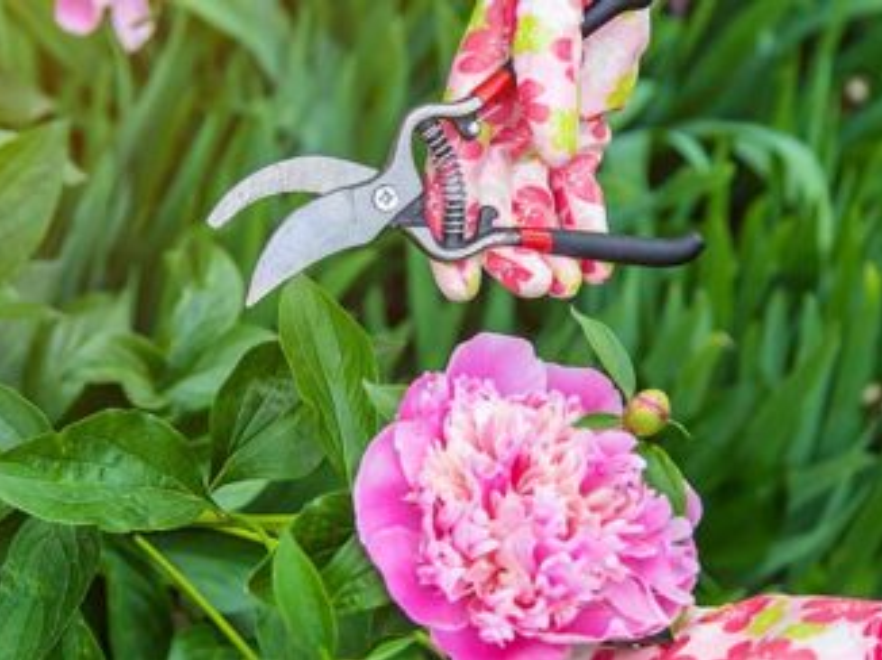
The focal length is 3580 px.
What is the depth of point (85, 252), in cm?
200.3
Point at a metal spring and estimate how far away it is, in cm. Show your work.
Location: (450, 182)
Edges: (434, 120), (461, 242)
Size in the image = sqrt((461 - 434)**2 + (242 - 120)**2) = 125 px
Real size ~ 4.9 cm
Distance = focal length * real size / size in the image = 3580 * 4.9 / 125 = 140.3 cm
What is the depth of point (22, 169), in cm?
172.5
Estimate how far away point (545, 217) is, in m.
1.453
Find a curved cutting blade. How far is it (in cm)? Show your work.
Location: (288, 182)
Edges: (209, 215), (372, 169)
Size in the image = sqrt((372 - 209)**2 + (215 - 169)**2) = 169 px
Real size ~ 6.6 cm
Distance = focal length * real size / size in the image = 3580 * 6.6 / 169 = 139.8 cm
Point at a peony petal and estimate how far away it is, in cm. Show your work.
Location: (382, 490)
Edges: (382, 528), (385, 428)
Size in the image = sqrt((385 - 382)**2 + (528 - 428)**2) = 100 px
Real size ~ 3.9 cm
Distance = focal length * real size / size in the image = 3580 * 3.9 / 100 = 139.6 cm
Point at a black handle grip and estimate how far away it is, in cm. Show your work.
Location: (626, 247)
Edges: (550, 242), (699, 252)
Size in the image = sqrt((699 - 550)**2 + (252 - 242)**2) = 149 px
Real size ~ 6.0 cm
Distance = focal length * real size / size in the image = 3580 * 6.0 / 149 = 144.2 cm
